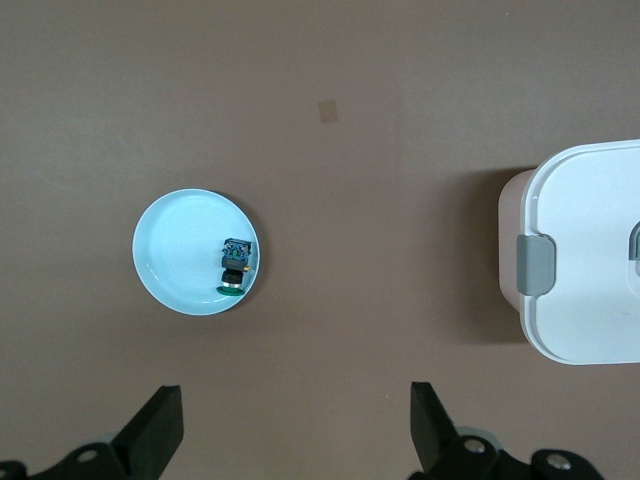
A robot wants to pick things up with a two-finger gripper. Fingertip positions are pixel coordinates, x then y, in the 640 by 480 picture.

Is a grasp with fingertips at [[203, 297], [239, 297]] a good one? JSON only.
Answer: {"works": false, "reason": "too_narrow"}

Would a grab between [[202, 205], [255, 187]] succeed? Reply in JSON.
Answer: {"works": false, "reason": "slips"}

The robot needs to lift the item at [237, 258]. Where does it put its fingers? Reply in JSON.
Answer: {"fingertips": [[212, 281], [229, 313]]}

